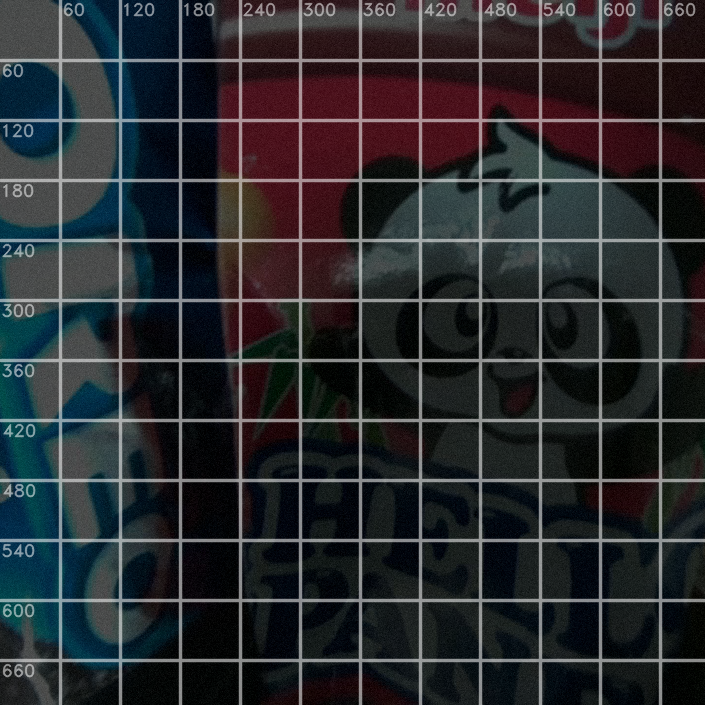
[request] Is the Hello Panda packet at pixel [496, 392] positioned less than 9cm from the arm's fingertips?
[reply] Yes
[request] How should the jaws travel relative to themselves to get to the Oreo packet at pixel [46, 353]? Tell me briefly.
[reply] 5.2cm left, 3.7cm up and 0.2cm forward, gripper frame.
